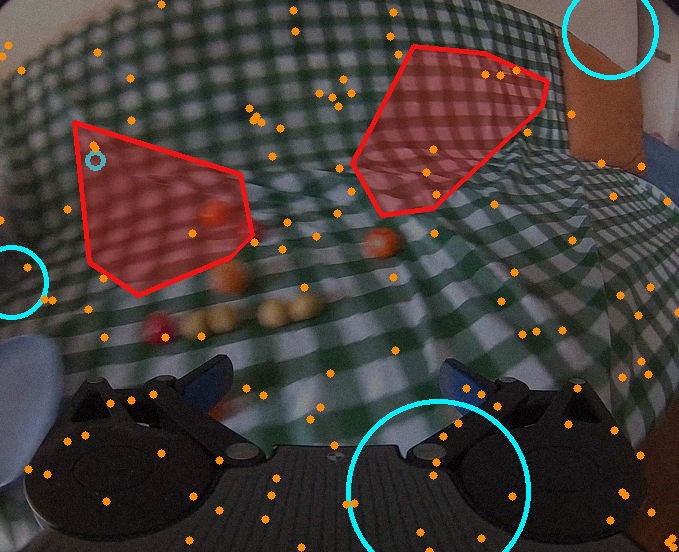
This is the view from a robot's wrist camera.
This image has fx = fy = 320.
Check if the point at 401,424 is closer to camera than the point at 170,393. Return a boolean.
False
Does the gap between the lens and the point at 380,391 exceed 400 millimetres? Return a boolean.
False
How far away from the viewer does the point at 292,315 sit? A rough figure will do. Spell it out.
Two hundred eighty millimetres.
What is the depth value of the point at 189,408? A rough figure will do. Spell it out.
Seventy-one millimetres.
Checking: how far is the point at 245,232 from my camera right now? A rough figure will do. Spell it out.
Three hundred sixty-eight millimetres.
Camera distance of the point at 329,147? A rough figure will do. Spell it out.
Five hundred thirty-seven millimetres.
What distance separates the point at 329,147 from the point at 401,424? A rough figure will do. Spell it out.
Four hundred eighty-four millimetres.
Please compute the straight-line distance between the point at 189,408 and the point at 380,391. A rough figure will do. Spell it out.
One hundred seventy-five millimetres.
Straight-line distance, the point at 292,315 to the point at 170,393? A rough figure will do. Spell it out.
Two hundred three millimetres.
